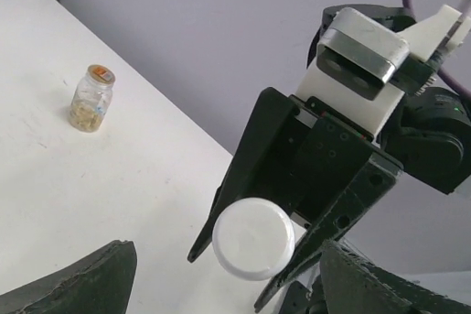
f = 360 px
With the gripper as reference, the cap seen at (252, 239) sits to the right.
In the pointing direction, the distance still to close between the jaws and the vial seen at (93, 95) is 36 cm.
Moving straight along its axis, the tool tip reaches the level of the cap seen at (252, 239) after 3 cm.
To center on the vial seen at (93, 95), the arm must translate left.
